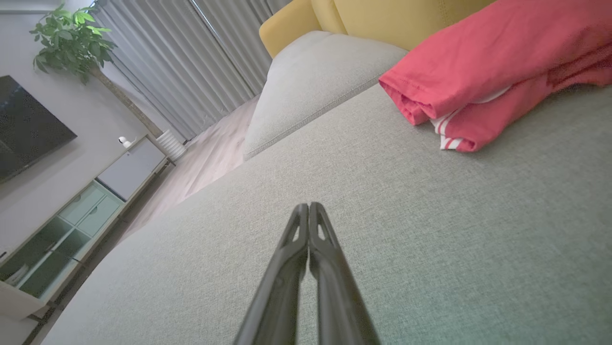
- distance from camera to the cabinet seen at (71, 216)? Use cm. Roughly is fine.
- 177 cm.
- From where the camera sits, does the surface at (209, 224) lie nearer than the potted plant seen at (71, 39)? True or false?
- True.
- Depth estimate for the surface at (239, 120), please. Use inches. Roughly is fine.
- 115 in.
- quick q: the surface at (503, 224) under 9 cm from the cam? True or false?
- False.
